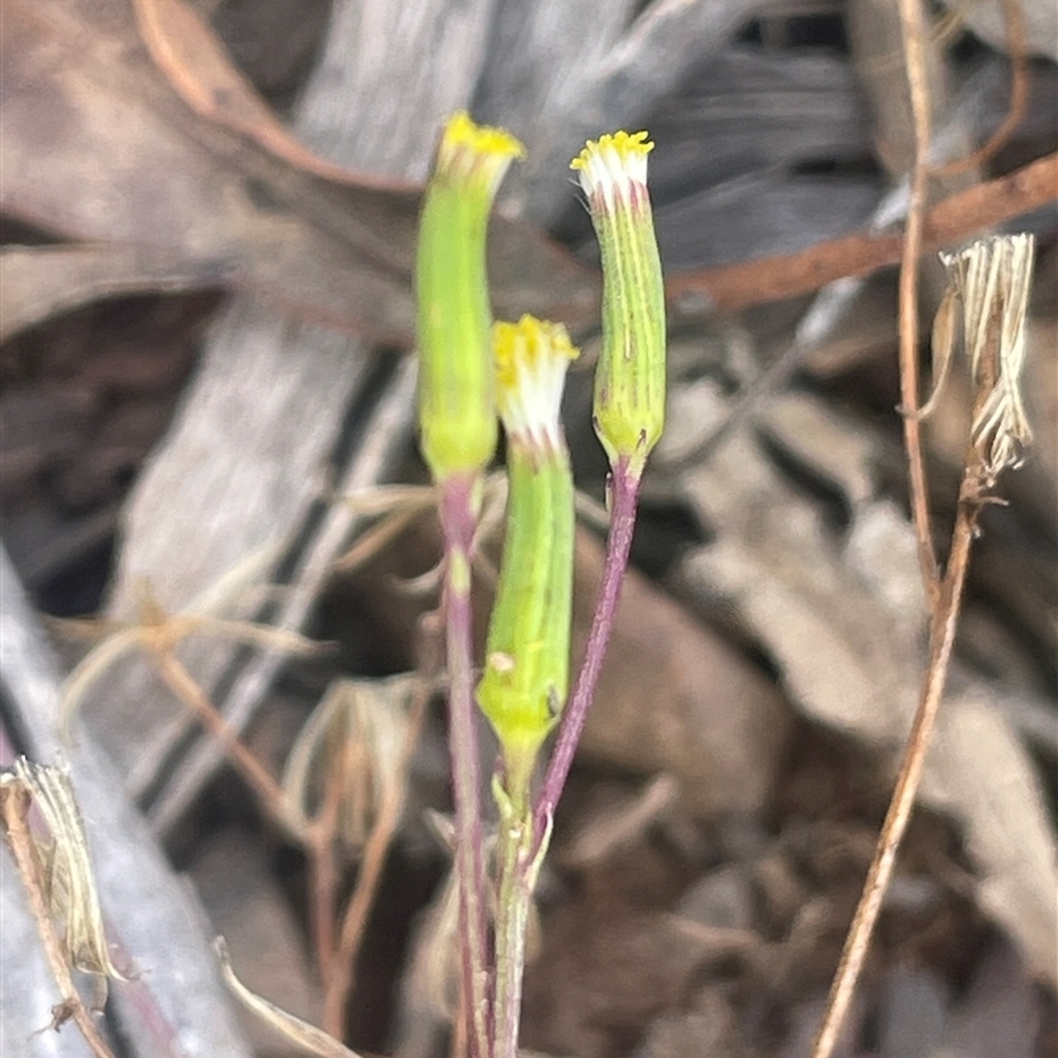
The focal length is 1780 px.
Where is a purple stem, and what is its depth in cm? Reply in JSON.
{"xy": [594, 639], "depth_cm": 4.6}
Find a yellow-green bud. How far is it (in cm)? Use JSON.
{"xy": [529, 550], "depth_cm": 4.6}
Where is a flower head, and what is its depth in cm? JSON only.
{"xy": [458, 298], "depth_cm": 4.6}
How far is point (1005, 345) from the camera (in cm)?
5.0
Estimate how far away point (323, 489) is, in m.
0.069
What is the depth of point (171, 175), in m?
0.064
